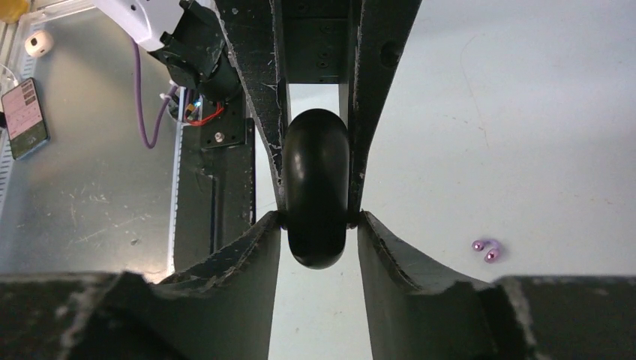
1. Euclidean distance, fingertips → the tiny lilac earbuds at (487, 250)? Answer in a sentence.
The gap between the jaw tips and the tiny lilac earbuds at (487, 250) is about 29.5 centimeters.
